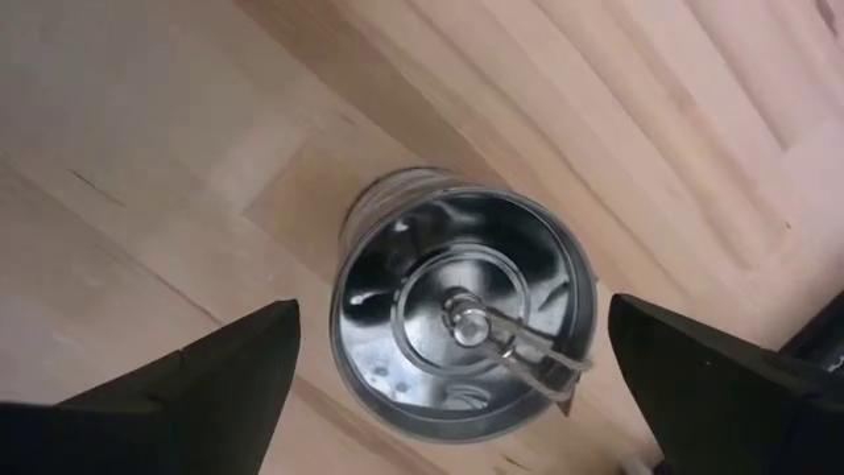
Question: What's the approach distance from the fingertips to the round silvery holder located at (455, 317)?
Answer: About 0.3 inches along the axis.

